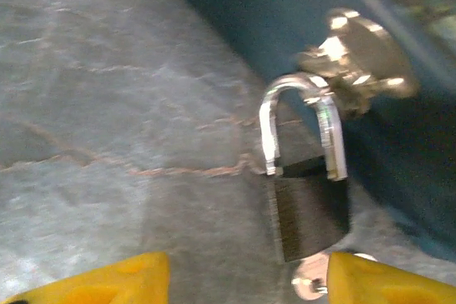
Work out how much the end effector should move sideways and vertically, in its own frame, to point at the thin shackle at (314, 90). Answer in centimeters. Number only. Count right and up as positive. 1.6, 4.9
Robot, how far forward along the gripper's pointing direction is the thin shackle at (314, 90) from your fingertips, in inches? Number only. 0.4
